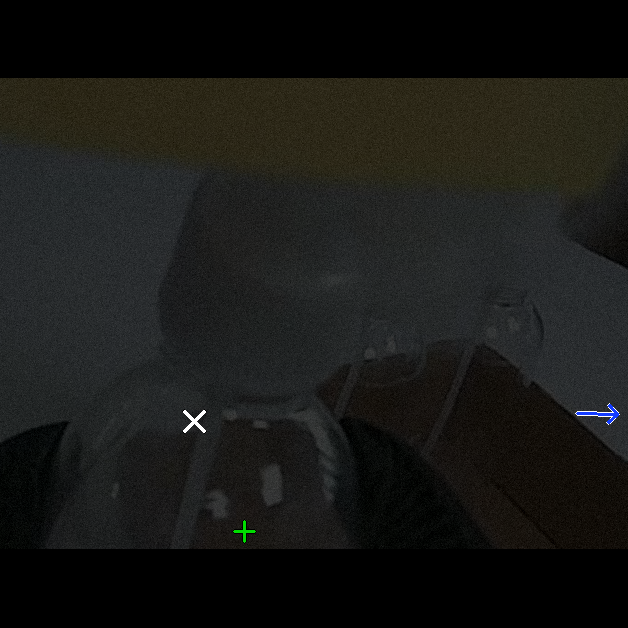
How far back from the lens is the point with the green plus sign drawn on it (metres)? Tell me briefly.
Somewhere near 0.108m.

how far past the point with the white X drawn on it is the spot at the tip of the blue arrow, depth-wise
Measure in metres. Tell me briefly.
Estimated 0.308m.

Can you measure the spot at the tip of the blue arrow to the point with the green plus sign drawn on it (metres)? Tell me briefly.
Roughly 0.341m in a straight line.

